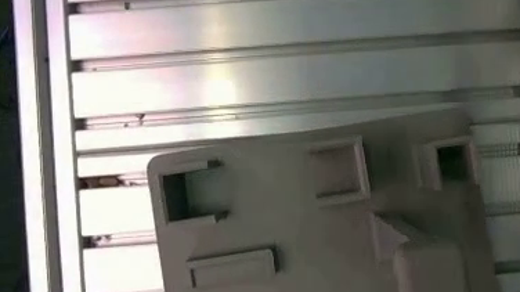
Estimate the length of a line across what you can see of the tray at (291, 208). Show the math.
True span: about 21.5 cm
Edge pixels: (163, 278), (485, 234)
Span in the image = sqrt((485 - 163)^2 + (278 - 234)^2) = 325 px
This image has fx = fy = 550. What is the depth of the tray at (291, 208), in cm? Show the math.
Distance from the camera = focal length * true span / span in the image = 550 * 21.5 / 325 = 36.4 cm
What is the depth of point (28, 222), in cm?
36.3
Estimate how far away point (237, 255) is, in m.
0.347
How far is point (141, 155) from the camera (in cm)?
36.7
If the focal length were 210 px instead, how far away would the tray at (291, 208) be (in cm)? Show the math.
Distance from the camera = focal length * true span / span in the image = 210 * 21.5 / 325 = 13.9 cm
